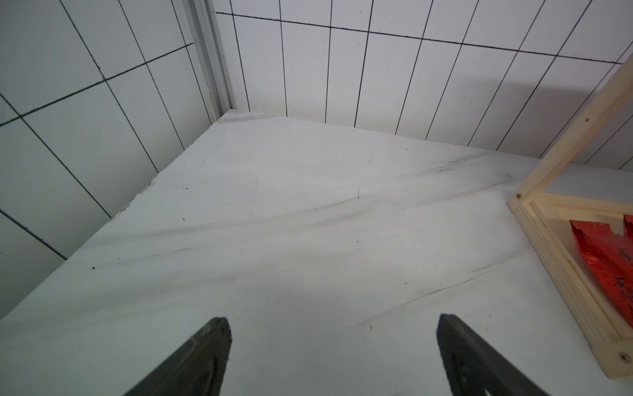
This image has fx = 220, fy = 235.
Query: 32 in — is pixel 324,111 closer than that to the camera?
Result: Yes.
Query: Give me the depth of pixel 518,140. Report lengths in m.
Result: About 0.374 m.
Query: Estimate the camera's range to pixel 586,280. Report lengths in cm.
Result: About 19.8 cm.
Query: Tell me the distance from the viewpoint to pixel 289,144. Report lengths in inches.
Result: About 14.0 in.
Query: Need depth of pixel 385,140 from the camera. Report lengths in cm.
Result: About 38.7 cm.
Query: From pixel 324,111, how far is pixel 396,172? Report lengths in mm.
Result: About 171 mm.
